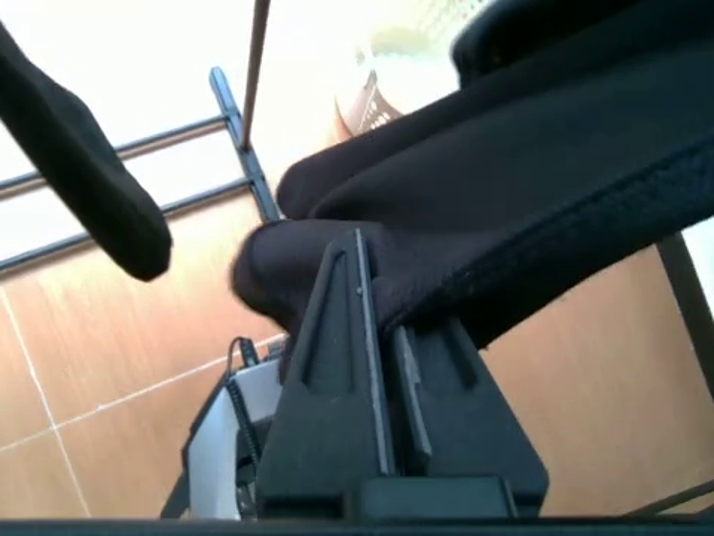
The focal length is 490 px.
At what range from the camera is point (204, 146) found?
1.12m

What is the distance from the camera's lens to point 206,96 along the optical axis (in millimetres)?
1133

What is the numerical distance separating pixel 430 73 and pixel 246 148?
0.53 metres

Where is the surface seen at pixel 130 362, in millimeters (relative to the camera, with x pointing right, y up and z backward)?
(-505, -211, -1057)

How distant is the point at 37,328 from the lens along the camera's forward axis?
1.01m

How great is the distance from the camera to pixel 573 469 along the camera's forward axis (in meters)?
1.31

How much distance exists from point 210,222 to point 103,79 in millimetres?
403

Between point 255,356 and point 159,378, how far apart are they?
308 mm

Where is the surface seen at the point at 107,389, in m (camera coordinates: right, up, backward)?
(-0.548, -0.267, -1.039)

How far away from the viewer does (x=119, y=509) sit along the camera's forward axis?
102.4cm

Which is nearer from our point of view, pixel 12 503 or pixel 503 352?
pixel 12 503

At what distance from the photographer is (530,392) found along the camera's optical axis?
1.29 metres

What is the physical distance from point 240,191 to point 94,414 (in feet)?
1.95

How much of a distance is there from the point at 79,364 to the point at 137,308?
0.551ft

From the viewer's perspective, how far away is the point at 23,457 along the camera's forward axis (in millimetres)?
982

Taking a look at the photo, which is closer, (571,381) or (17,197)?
(17,197)

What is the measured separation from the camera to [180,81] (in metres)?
1.12

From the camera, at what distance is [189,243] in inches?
43.51

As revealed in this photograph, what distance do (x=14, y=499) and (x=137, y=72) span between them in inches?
38.13

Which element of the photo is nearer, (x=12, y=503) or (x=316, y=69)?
(x=12, y=503)

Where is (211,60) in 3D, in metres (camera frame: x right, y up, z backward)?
(-0.347, 0.498, -1.143)
